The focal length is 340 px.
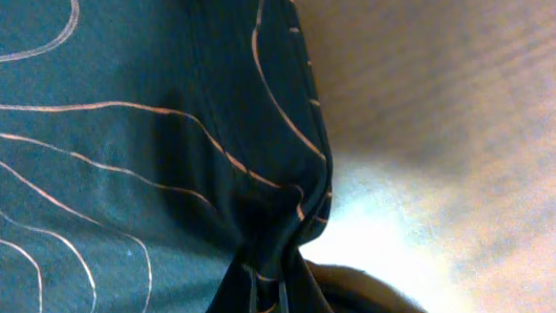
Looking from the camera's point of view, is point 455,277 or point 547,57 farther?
point 455,277

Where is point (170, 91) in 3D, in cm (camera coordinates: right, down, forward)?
(-2.7, -1.6, 8.4)

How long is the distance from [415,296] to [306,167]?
53mm

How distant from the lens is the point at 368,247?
3.86 inches

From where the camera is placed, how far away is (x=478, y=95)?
0.273 ft

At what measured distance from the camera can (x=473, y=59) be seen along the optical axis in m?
0.08

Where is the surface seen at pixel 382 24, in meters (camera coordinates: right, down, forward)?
(0.024, -0.030, 0.078)

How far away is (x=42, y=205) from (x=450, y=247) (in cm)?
11.8

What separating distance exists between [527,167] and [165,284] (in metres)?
0.11

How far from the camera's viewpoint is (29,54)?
0.08 m

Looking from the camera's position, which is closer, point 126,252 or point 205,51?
point 205,51

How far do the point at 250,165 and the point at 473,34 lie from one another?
2.41 inches

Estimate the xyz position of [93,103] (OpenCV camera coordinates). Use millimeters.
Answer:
(-48, -14, 86)

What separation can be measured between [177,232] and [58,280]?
4.6cm

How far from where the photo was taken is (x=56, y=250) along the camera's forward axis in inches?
4.04

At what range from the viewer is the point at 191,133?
0.286 ft

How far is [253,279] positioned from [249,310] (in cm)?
1.2

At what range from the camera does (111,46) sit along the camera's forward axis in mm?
80

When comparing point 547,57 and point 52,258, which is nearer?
point 547,57

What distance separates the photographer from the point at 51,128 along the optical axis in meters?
0.09

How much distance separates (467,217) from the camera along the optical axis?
0.310 ft
